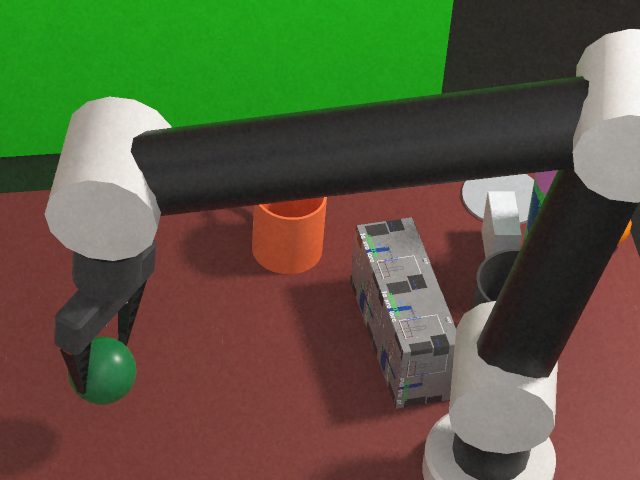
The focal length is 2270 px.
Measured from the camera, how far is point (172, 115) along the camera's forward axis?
12.378ft

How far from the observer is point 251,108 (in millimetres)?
3790

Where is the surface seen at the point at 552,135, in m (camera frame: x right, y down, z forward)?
(0.193, -0.087, 1.887)

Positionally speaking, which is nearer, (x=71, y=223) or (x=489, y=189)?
(x=71, y=223)

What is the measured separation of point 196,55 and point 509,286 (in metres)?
1.706

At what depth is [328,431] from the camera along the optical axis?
7.526ft

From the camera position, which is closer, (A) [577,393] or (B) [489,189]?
(A) [577,393]

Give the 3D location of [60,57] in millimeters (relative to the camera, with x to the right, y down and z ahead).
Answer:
(-416, -293, 3642)

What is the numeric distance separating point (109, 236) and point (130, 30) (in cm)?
166.7

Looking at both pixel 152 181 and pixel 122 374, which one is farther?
pixel 122 374

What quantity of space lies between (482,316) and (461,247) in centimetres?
33.4

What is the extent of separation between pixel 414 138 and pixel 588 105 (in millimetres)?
150

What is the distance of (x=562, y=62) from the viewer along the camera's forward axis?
13.239 ft

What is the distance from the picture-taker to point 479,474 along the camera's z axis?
7.255ft

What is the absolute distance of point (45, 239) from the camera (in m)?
2.456

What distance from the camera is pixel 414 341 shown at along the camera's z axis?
2.267 m

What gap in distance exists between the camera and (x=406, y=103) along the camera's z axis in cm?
193.3
